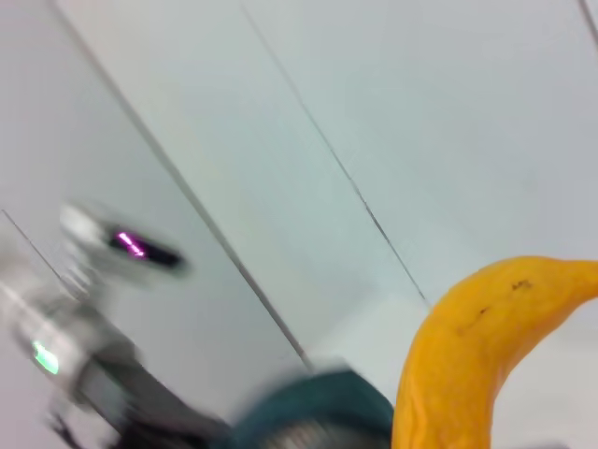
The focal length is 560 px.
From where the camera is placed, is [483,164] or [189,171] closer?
[483,164]

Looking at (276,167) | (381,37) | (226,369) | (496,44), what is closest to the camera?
(496,44)

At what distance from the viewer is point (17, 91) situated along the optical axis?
135.5cm

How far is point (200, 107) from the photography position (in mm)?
943

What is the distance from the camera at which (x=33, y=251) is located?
1410 millimetres

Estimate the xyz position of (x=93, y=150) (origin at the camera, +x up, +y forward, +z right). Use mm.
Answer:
(192, 1423, -528)

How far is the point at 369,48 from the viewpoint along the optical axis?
54.0 cm

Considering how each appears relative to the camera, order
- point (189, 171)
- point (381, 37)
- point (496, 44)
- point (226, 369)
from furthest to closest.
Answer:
point (226, 369) → point (189, 171) → point (381, 37) → point (496, 44)

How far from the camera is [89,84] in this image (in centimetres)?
139.9

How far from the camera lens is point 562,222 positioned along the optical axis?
0.501m

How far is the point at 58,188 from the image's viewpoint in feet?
4.626

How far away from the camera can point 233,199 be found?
1.158 metres

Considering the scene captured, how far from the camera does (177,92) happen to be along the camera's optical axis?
3.237 ft

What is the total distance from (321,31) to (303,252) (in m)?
0.502

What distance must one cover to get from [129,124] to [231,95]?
2.311 feet

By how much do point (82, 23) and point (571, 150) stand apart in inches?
43.46

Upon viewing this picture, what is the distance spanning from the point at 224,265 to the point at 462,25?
1.188 m

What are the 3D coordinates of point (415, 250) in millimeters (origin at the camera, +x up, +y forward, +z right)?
(-30, 715, 139)

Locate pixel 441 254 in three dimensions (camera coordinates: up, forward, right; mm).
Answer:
(-34, 677, 163)

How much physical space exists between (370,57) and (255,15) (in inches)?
6.76

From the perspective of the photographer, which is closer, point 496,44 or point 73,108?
point 496,44

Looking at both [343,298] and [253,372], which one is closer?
[343,298]

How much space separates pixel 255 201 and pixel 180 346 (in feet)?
2.180
